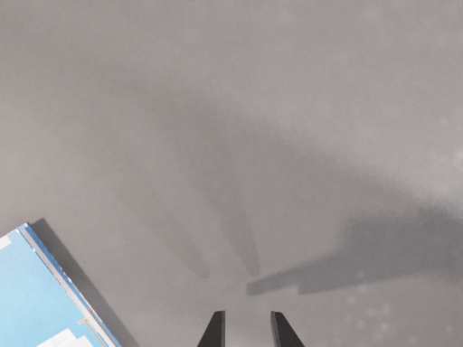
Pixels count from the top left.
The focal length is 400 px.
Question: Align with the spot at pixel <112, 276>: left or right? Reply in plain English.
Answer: Relative to the end effector, the spot at pixel <112, 276> falls on the left.

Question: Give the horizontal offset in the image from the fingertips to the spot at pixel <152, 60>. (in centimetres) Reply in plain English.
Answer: Measured left/right from the fingertips, the spot at pixel <152, 60> sits 4.1 cm to the left.

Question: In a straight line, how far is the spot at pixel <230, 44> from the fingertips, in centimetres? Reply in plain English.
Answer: The distance separating the spot at pixel <230, 44> from the fingertips is 11.9 cm.

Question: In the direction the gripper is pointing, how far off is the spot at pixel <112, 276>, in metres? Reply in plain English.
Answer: The axial distance from the jaws to the spot at pixel <112, 276> is 0.014 m.

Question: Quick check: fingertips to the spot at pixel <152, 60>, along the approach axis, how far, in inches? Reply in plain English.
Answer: The forward distance from the fingertips along the gripper's pointing direction to the spot at pixel <152, 60> is 0.6 in.

